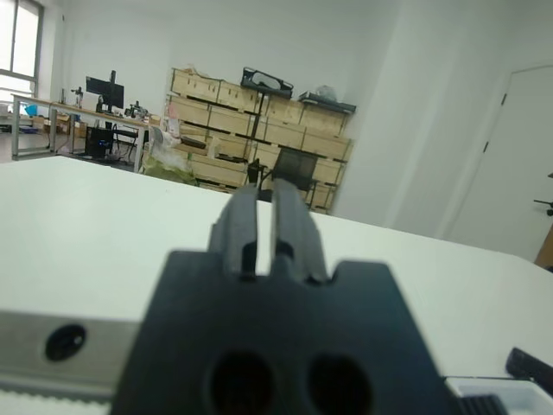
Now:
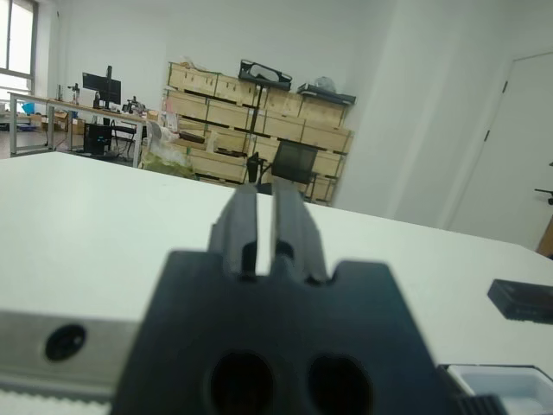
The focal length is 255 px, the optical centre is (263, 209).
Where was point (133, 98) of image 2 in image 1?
[136, 102]
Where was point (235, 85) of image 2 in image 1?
[237, 92]
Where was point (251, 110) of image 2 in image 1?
[253, 117]
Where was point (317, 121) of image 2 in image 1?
[318, 129]
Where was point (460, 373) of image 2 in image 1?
[457, 385]
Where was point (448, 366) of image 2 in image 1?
[445, 378]
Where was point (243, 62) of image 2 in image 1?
[245, 70]
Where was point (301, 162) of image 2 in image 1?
[301, 169]
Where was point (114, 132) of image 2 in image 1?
[116, 136]
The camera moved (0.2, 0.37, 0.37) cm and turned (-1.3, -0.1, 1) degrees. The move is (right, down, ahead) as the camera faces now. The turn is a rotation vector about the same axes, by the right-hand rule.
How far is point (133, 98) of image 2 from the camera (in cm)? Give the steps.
In image 1: (136, 102)
Lens distortion: small
With the camera's turn undone = (136, 102) rotated by (1.3, 0.1, -1) degrees = (133, 97)
Disparity in y = 97 - 98 = -1 px, too small to triangulate
Depth by eye: about 367.9 cm
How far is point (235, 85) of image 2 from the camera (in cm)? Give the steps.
In image 1: (237, 92)
Lens distortion: small
With the camera's turn undone = (237, 92) rotated by (1.3, 0.1, -1) degrees = (235, 85)
Disparity in x = 235 - 235 = 0 px, too small to triangulate
Depth by eye: about 280.5 cm
